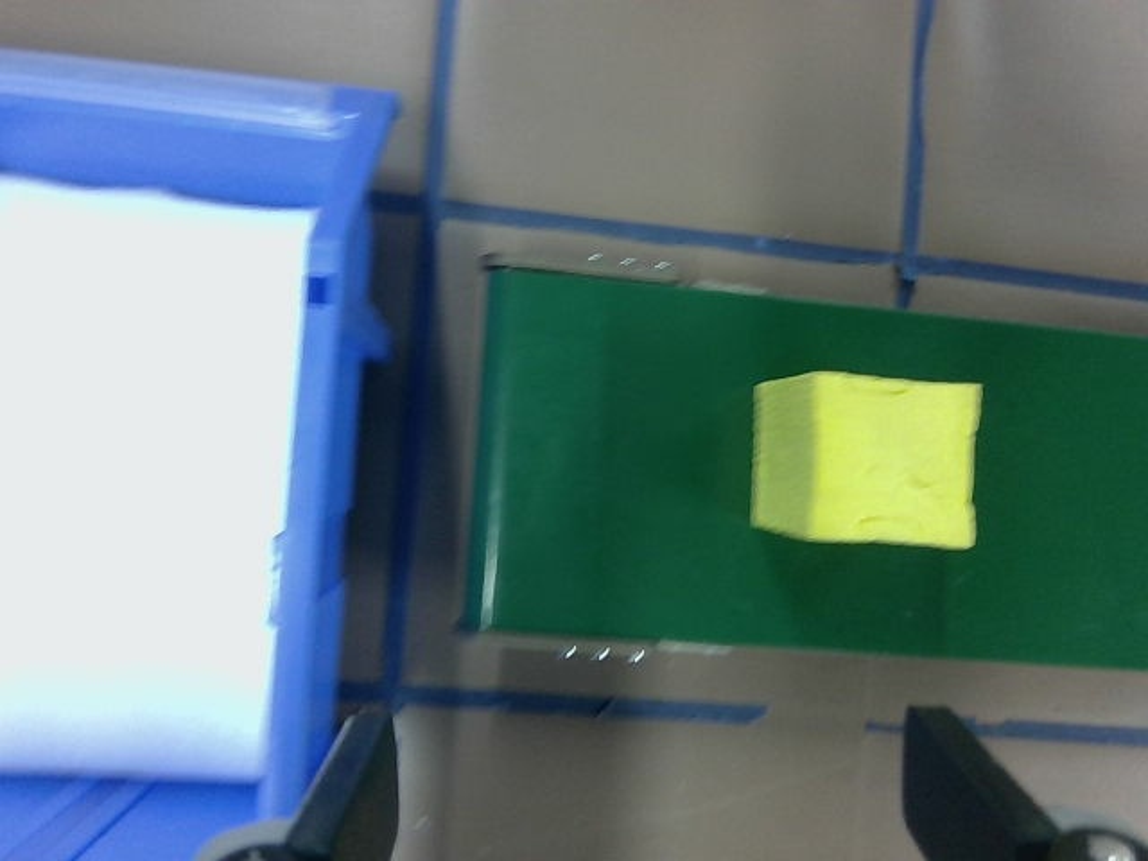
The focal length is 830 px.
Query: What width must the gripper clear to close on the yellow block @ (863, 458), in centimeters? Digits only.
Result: 8.0
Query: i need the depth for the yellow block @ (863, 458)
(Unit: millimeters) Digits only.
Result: 291
